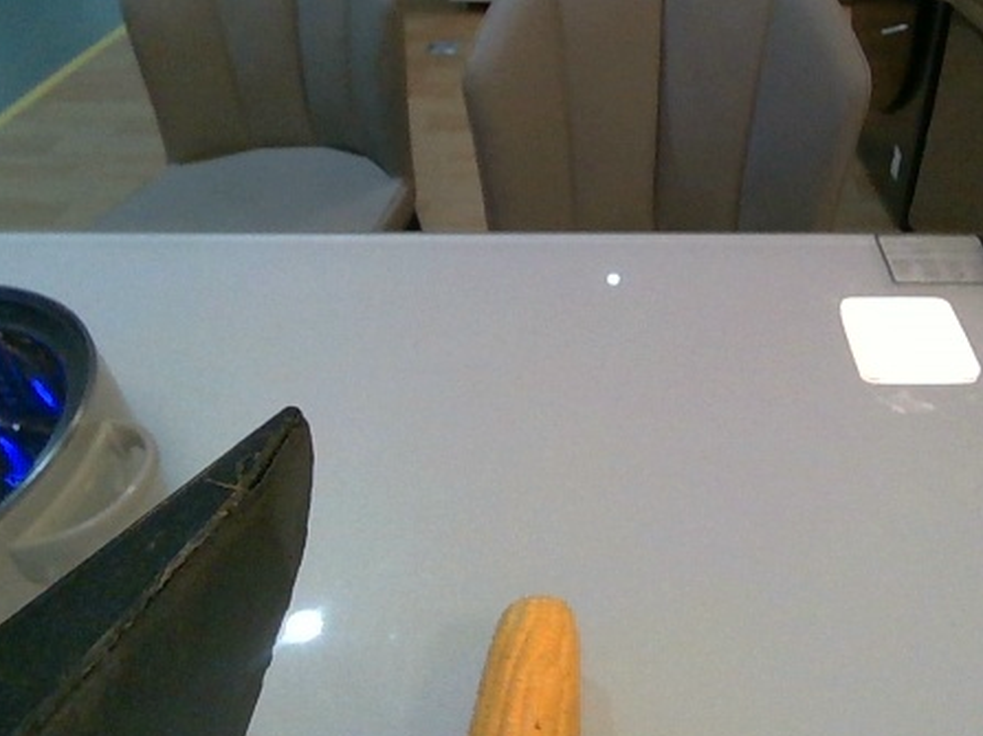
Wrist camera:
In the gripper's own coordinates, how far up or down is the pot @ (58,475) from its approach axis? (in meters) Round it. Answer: Down 0.20m
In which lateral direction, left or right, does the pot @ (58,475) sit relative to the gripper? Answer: Left
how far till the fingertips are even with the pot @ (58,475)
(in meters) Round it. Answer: 0.20m
